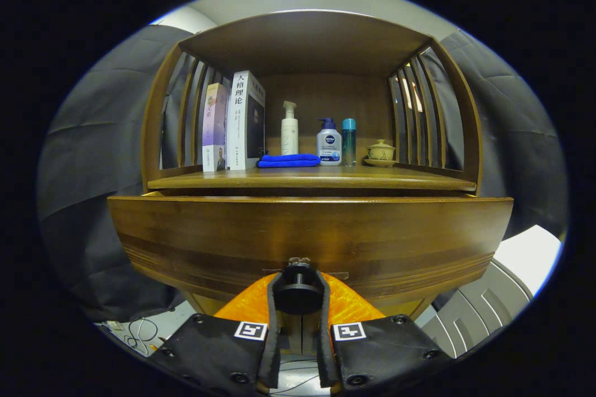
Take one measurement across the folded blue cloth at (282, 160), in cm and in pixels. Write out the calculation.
Physical size ≈ 13.5 cm
Endpoints: (258, 161), (320, 159)
Apparent size = √((320 - 258)² + (161 - 159)²) = 62 px
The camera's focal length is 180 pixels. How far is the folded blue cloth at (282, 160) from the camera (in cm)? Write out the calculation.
Distance from the camera = focal length · physical size / apparent size = 180 · 13.5 / 62 = 39.2 cm
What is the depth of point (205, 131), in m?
0.317
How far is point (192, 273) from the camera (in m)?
0.158
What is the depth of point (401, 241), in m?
0.134
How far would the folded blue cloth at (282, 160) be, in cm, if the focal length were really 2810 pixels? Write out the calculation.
Distance from the camera = focal length · physical size / apparent size = 2810 · 13.5 / 62 = 611.9 cm
